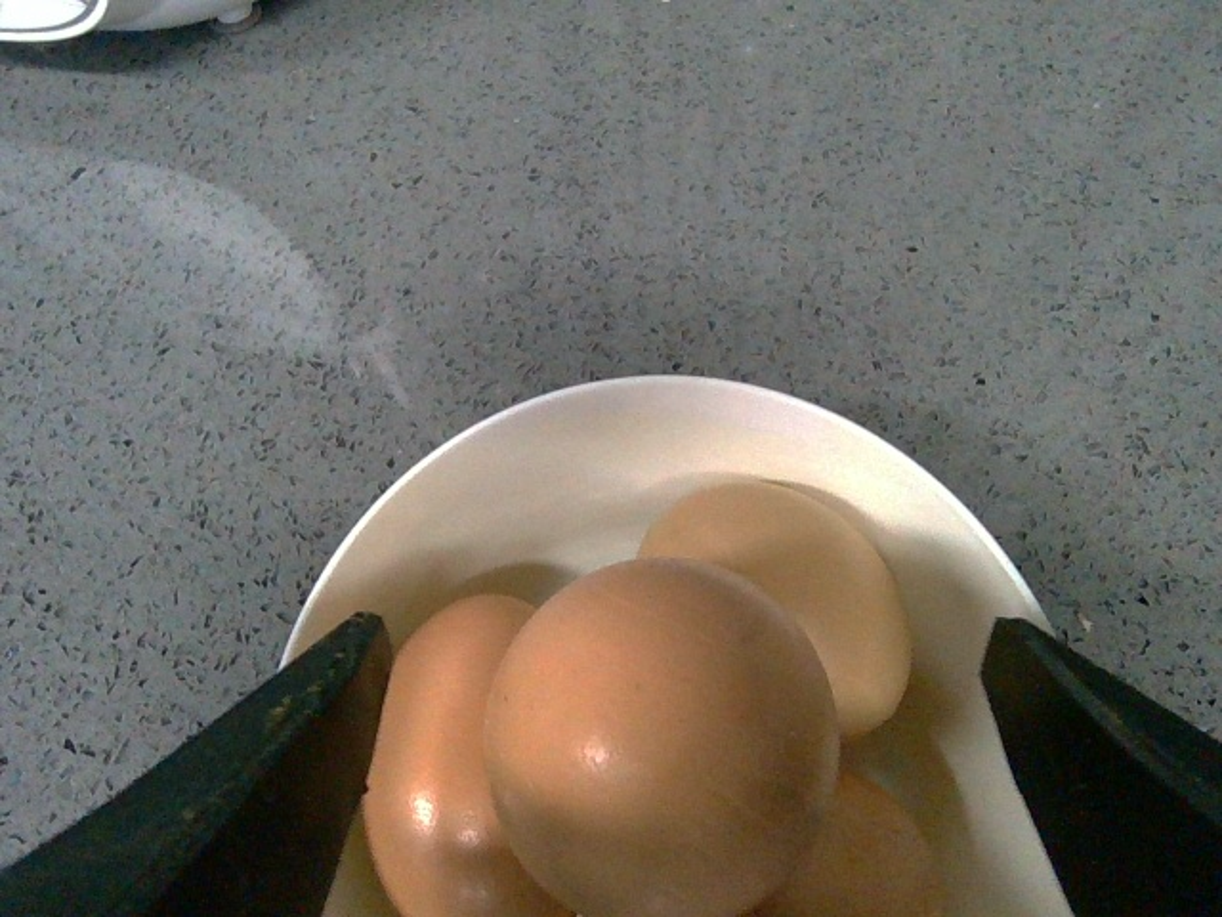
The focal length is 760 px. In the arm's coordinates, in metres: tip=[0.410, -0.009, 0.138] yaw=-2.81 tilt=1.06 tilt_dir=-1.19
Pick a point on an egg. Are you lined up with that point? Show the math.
Egg: pixel (663, 740)
Spot straight below the gripper: (671, 638)
Error right in the image: about -0.001 m
Error up in the image: about -0.016 m
Image right, in the arm's axes = (cos(yaw), sin(yaw)) = (cos(-2.81), sin(-2.81)) = (-0.946, -0.326)
Image up, in the arm's axes = (-sin(yaw), cos(yaw)) = (0.326, -0.946)
Move = error right * image right + error up * image up = -0.001 * (-0.946, -0.326) + (-0.016) * (0.326, -0.946) = (-0.004, 0.015) m
New position = tip + move = (0.410, -0.009) + (-0.004, 0.015) = (0.406, 0.006) m
Length of the move = sqrt((-0.004)^2 + 0.015^2) = 0.016 m
Lined up (within 0.02 m)? 0.016 < 0.02, so yes
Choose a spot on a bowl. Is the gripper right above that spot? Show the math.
Bowl: pixel (545, 495)
Spot straight below the gripper: (671, 638)
Error right in the image: about -0.023 m
Error up in the image: about 0.037 m
Image right, in the arm's axes = (cos(yaw), sin(yaw)) = (cos(-2.81), sin(-2.81)) = (-0.946, -0.326)
Image up, in the arm's axes = (-sin(yaw), cos(yaw)) = (0.326, -0.946)
Move = error right * image right + error up * image up = -0.023 * (-0.946, -0.326) + 0.037 * (0.326, -0.946) = (0.034, -0.028) m
New position = tip + move = (0.410, -0.009) + (0.034, -0.028) = (0.444, -0.037) m
Length of the move = sqrt(0.034^2 + (-0.028)^2) = 0.044 m
Lined up (within 0.02 m)? 0.044 >= 0.02, so no
